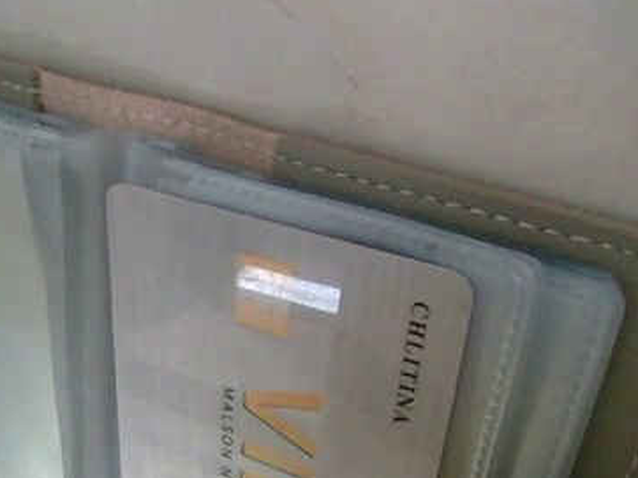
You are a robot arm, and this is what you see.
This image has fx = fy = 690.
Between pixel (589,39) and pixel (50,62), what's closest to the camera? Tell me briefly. pixel (589,39)
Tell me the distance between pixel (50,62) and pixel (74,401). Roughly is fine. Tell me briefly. Looks like 2 in.
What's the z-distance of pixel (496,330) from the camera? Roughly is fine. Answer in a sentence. Pixel (496,330) sits about 3 in away.
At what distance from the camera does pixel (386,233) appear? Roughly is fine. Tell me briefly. Roughly 3 in from the viewpoint.
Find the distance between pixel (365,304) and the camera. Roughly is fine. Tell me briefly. Looks like 4 in.
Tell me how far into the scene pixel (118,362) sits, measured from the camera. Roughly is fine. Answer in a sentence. Its depth is about 4 in.
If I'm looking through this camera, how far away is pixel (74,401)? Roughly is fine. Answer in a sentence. Pixel (74,401) sits about 5 in away.
